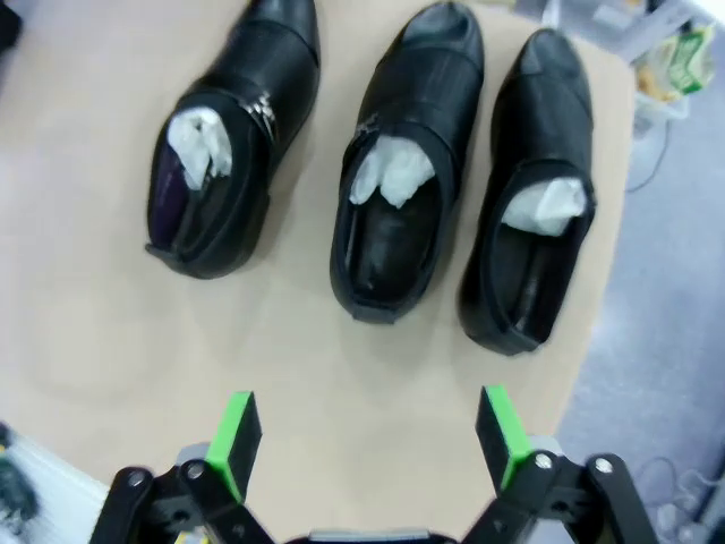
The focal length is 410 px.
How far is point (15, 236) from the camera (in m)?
0.363
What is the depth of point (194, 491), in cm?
8.6
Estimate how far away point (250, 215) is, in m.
0.293
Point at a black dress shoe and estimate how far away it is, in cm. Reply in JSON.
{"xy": [424, 90], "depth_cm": 25.8}
